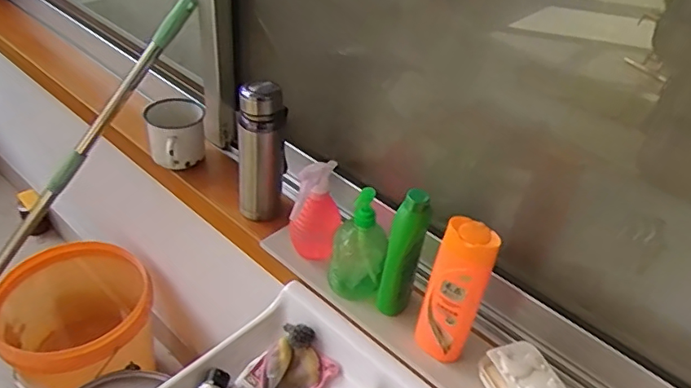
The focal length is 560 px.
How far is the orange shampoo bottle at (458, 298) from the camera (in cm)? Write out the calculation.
Edges: (478, 221), (433, 357)
Real size ≈ 18.2 cm
Size in the image = √((478 − 433)² + (357 − 221)²) = 143 px
Distance from the camera = focal length × real size ÷ size in the image = 560 × 18.2 ÷ 143 = 71.3 cm
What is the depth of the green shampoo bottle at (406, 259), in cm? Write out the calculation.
Edges: (419, 188), (386, 315)
Real size ≈ 17.9 cm
Size in the image = √((419 − 386)² + (315 − 188)²) = 131 px
Distance from the camera = focal length × real size ÷ size in the image = 560 × 17.9 ÷ 131 = 76.5 cm
